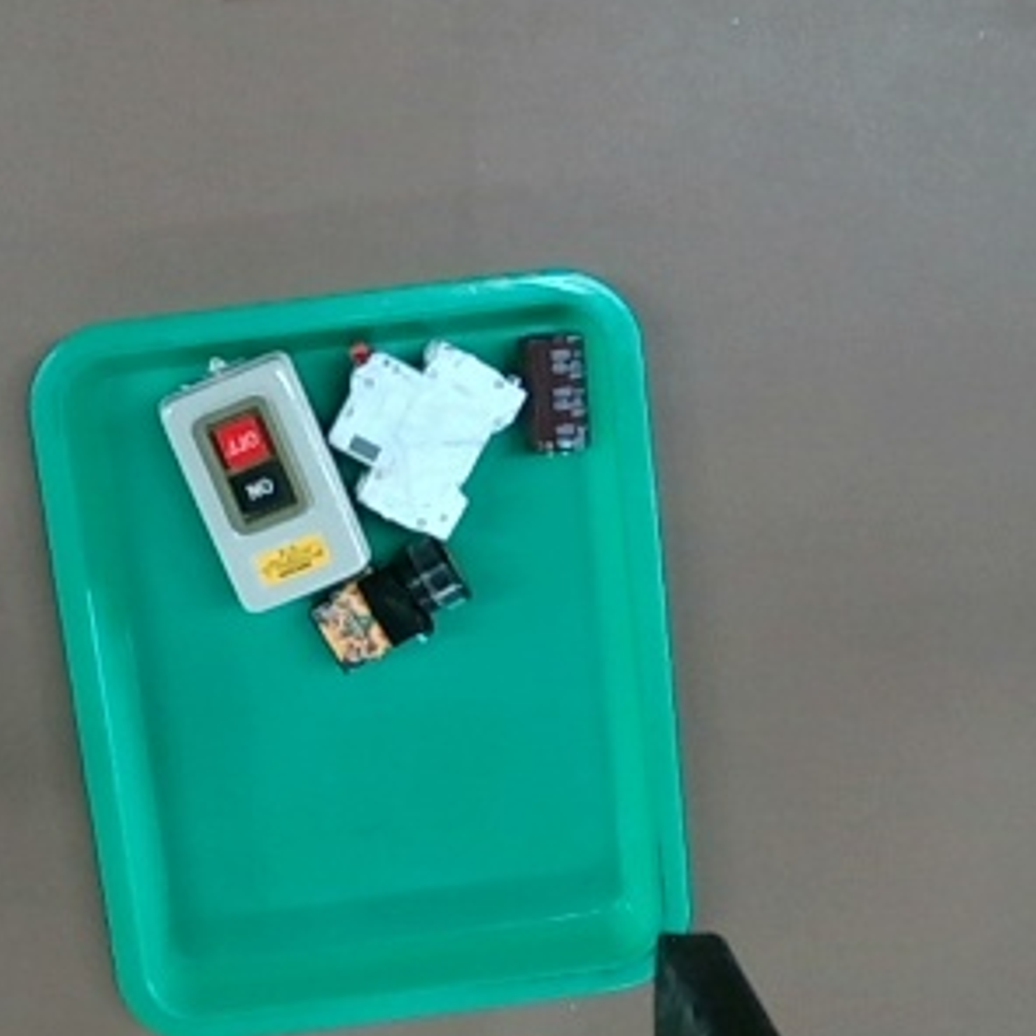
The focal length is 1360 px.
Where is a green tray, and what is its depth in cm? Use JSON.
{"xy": [432, 831], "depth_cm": 63.6}
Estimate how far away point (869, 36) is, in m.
0.59
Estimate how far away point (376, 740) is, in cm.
62.9
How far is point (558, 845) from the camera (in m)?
0.64
